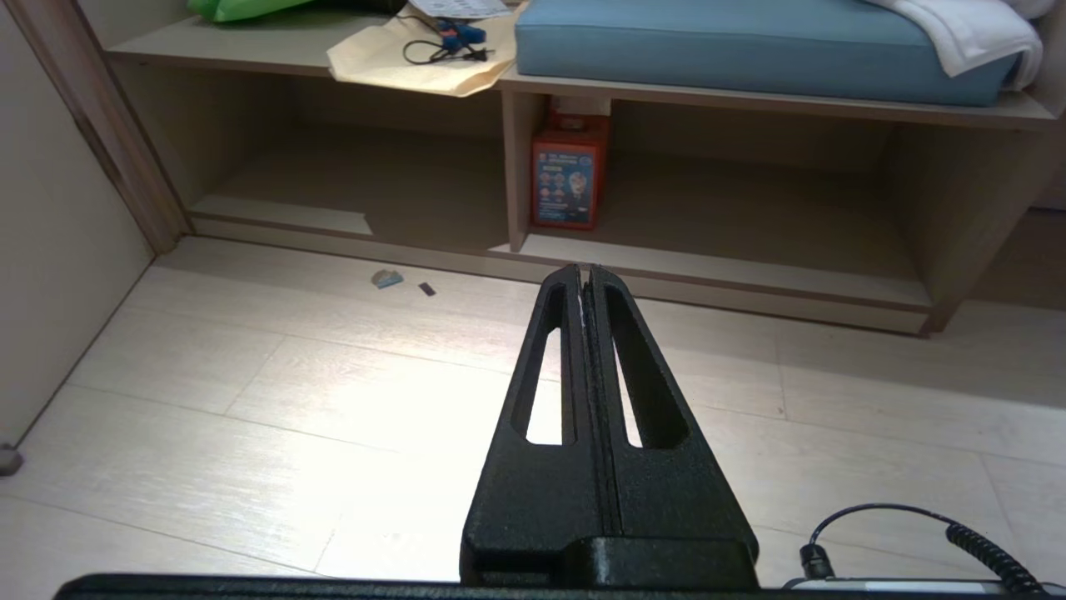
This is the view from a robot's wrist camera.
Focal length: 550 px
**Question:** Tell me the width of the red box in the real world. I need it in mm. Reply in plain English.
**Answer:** The real width of the red box is roughly 143 mm.

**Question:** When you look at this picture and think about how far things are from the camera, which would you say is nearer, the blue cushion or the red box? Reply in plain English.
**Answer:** For the blue cushion versus the red box, closer to the camera is the blue cushion.

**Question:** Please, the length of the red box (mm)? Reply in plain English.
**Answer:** The object referred to as the red box is roughly 225 mm long.

